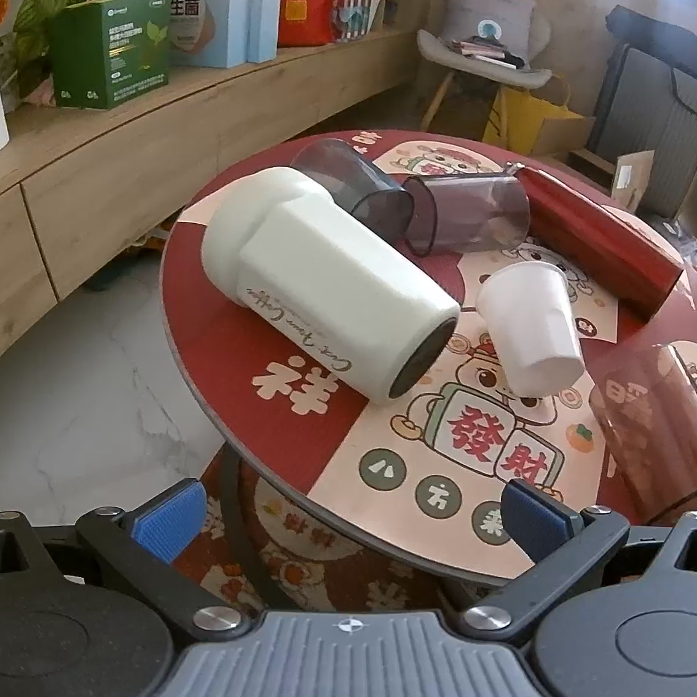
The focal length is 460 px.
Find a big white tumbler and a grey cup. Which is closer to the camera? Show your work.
Big white tumbler: at (329, 284), depth ~ 22.1 cm
Grey cup: at (353, 179), depth ~ 31.9 cm
Comparison: 22.1 < 31.9
Closer: big white tumbler
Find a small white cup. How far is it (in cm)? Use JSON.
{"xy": [531, 333], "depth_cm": 24.9}
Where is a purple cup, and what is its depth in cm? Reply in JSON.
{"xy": [470, 213], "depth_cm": 33.0}
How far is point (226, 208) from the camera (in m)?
0.237
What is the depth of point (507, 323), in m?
0.262
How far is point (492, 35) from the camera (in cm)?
122.3
